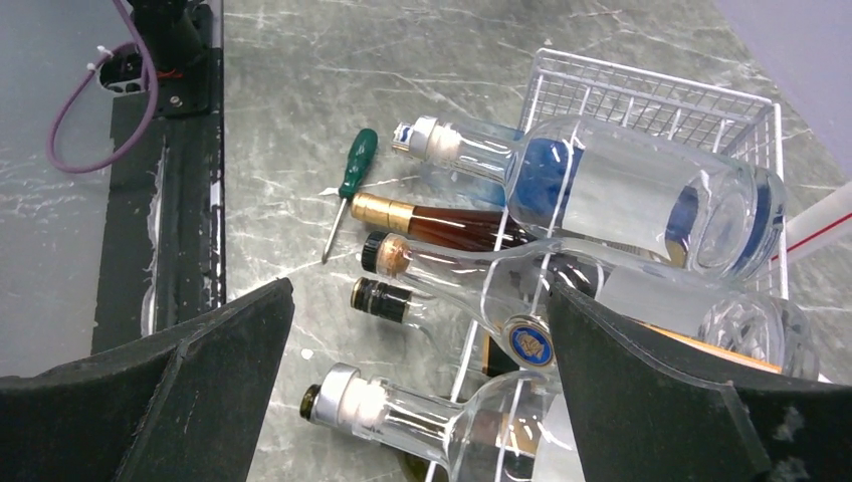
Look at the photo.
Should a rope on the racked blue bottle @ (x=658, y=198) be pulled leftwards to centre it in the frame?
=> yes
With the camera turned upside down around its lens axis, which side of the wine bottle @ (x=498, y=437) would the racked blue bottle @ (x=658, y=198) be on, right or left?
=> left
